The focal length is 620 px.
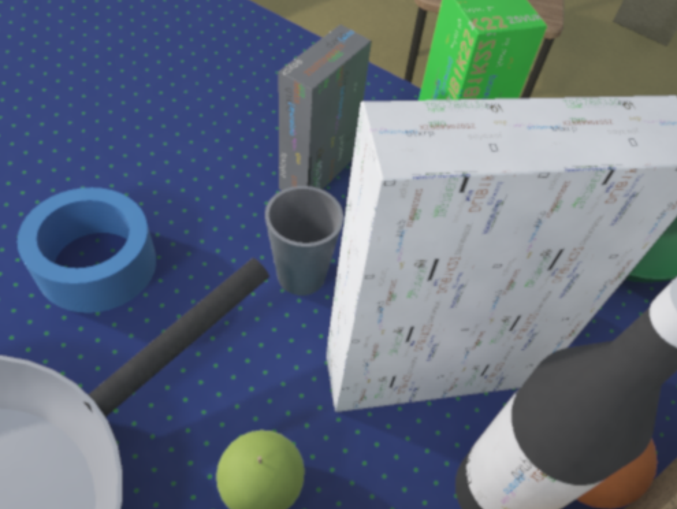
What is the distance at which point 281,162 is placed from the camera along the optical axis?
2.098ft

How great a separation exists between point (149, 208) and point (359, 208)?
1.163ft

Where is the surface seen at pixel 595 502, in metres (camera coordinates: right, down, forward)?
(0.202, 0.195, 0.459)

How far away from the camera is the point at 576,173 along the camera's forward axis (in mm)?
311

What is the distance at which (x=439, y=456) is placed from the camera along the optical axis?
512 mm

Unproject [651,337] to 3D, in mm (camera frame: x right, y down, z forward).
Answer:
(144, 38, 271)

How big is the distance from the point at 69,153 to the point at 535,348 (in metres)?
0.514

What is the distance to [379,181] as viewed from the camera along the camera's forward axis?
0.977 ft

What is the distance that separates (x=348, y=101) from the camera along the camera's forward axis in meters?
0.617

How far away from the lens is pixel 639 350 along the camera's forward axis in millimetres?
280

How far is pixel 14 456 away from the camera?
48.7cm

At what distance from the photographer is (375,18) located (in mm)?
2501

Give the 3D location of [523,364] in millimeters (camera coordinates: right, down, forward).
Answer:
(158, 94, 511)

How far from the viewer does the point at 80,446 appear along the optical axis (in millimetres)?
492

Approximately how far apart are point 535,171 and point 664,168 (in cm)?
7.5
